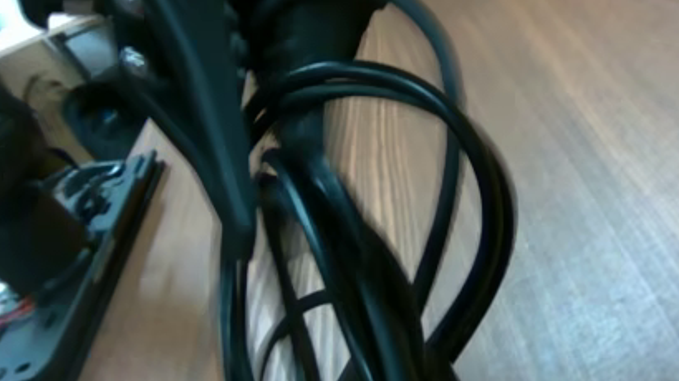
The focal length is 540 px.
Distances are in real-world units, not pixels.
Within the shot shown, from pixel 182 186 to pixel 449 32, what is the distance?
0.942 ft

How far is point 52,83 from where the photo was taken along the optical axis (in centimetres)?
232.7

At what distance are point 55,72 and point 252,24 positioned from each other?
8.177 feet

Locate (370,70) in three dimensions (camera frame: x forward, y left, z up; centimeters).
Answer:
(10.8, -0.6, 2.4)

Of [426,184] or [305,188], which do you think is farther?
[426,184]

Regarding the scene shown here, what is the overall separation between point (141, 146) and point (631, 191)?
495 mm

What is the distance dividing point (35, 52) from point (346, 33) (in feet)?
8.16

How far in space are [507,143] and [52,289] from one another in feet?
1.07

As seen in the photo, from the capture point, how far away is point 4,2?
2.40m

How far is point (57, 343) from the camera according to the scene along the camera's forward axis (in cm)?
35.3

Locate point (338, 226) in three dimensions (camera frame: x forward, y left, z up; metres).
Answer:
(0.098, 0.000, -0.006)

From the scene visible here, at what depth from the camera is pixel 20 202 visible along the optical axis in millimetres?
365

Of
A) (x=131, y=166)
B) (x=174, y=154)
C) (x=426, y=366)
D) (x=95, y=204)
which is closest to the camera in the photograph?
(x=426, y=366)

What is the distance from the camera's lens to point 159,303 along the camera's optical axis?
1.257 feet

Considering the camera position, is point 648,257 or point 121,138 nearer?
point 648,257

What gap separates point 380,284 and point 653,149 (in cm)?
27.5

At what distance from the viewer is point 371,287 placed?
0.09 m

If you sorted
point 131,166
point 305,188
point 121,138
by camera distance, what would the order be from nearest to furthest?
point 305,188 → point 131,166 → point 121,138

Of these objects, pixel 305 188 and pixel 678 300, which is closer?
pixel 305 188

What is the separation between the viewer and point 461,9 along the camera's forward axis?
0.54 m

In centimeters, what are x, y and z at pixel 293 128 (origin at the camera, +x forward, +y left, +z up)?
(10.8, 0.9, 1.2)

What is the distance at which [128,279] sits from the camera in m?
0.42

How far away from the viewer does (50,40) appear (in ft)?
7.27
